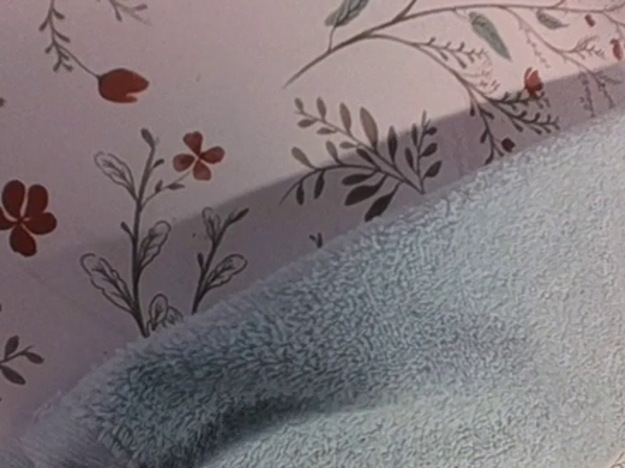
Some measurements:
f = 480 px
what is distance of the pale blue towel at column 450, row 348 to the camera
about 12.7 cm

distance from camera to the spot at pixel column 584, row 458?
about 16.8 cm

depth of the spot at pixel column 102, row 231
about 10.7 cm

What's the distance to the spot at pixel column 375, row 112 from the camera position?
about 13.7 cm

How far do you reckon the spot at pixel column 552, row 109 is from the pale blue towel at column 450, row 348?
about 10.8 cm

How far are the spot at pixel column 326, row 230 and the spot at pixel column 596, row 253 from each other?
about 10.9 cm

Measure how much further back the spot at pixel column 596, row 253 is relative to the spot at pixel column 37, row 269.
about 6.1 cm

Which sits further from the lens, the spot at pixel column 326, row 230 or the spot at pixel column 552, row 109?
the spot at pixel column 552, row 109

